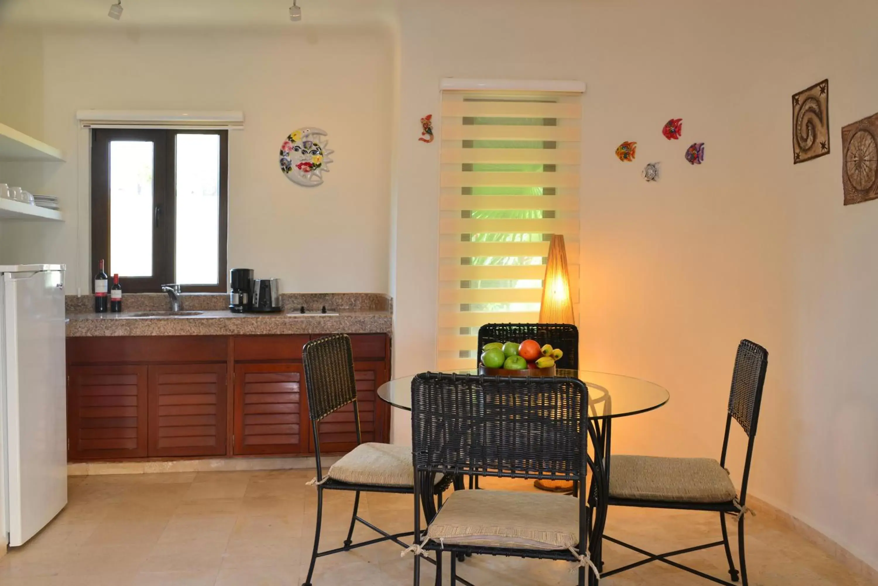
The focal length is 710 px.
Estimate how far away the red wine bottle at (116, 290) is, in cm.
409.0
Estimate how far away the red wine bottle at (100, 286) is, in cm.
407.0
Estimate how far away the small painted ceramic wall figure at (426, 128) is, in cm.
370.7
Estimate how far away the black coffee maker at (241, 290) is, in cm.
412.1
